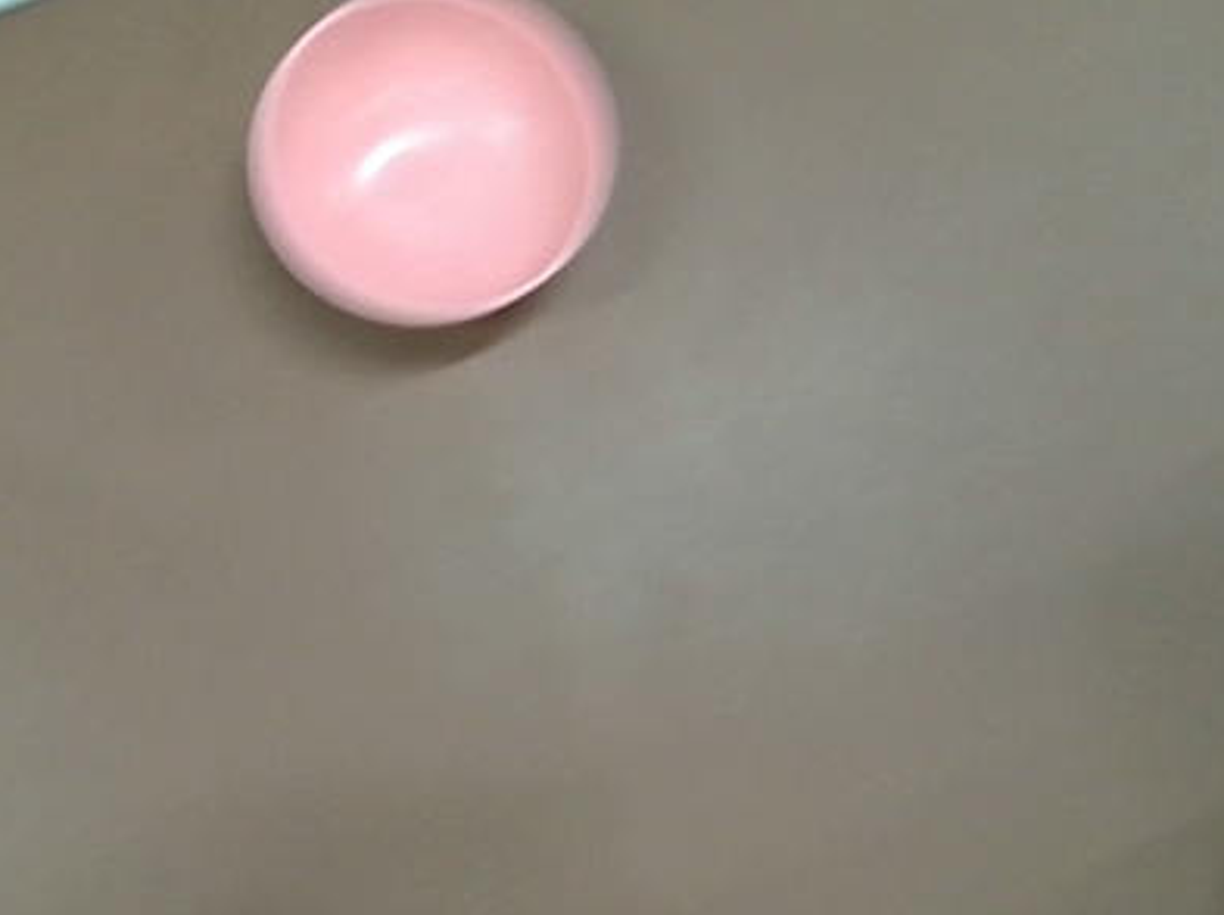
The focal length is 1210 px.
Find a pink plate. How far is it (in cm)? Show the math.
Location: (431, 147)
Opposite edges: (312, 30), (554, 272)
Apparent size = √((554 − 312)² + (272 − 30)²) = 342 px
Real size ≈ 13.8 cm
Distance from the camera = focal length × real size ÷ apparent size = 1210 × 13.8 ÷ 342 = 48.8 cm
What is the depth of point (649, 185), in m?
0.52
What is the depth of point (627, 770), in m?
0.50
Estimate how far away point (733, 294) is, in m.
0.52
